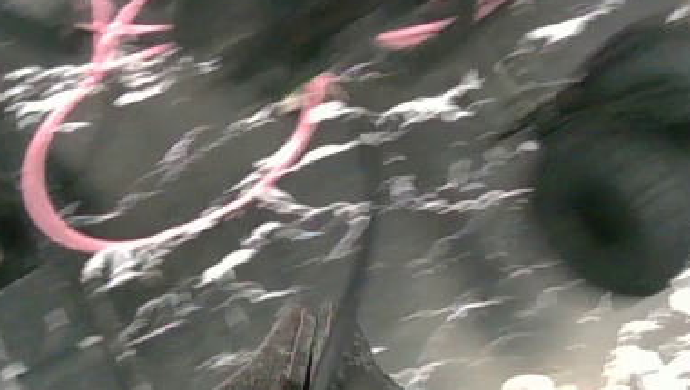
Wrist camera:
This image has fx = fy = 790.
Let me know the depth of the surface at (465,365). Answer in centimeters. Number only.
46.1
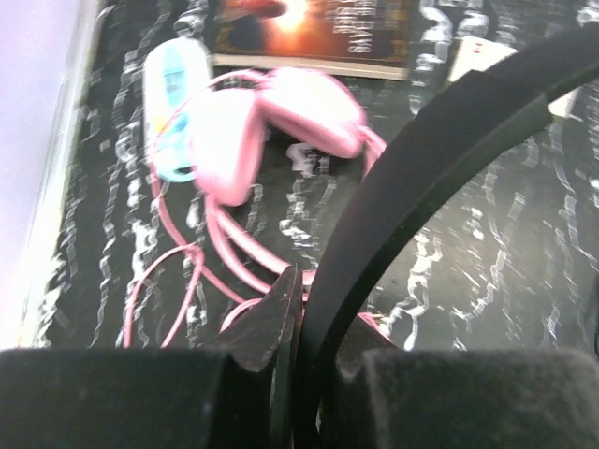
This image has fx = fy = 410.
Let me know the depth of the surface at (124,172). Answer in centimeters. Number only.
44.7
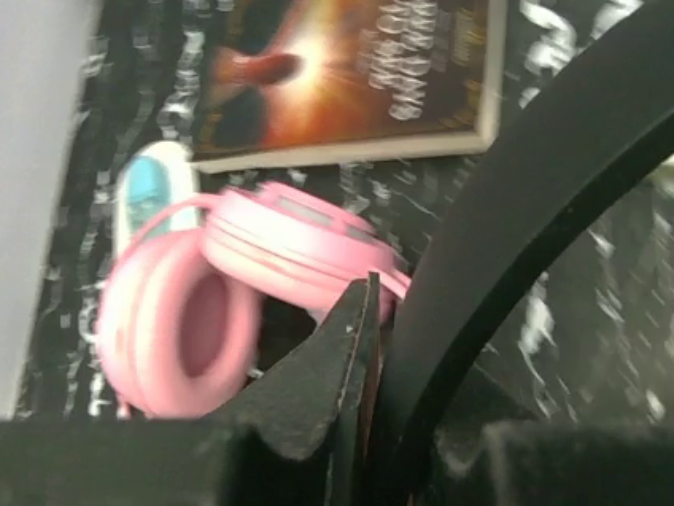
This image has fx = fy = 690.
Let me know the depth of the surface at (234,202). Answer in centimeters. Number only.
34.2
